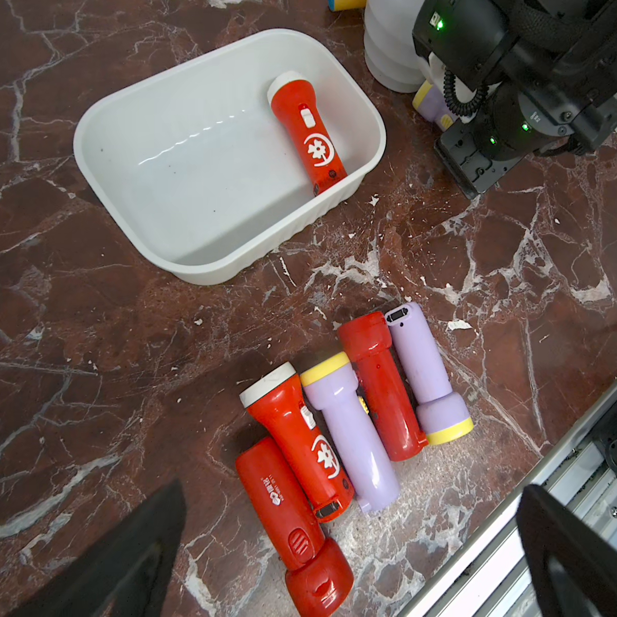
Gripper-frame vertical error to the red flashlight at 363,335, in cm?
6.9 centimetres down.
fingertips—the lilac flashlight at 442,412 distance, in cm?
22.2 centimetres.
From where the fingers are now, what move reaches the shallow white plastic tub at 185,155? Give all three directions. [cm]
16.3 centimetres to the left, 5.9 centimetres up, 30.9 centimetres forward.
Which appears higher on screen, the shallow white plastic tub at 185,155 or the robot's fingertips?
The shallow white plastic tub at 185,155.
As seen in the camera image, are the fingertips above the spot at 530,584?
Yes.
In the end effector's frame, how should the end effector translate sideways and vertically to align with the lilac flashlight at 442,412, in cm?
8.1 centimetres to the right, 12.3 centimetres down.
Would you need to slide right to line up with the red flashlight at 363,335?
Yes.
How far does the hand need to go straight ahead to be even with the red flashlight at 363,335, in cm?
19.7 centimetres.
